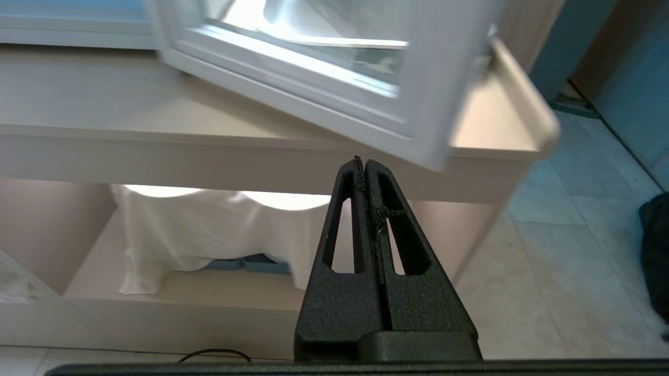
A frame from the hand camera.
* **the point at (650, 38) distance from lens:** 5.5 feet
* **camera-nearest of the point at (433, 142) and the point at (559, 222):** the point at (433, 142)
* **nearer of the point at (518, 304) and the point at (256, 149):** the point at (256, 149)
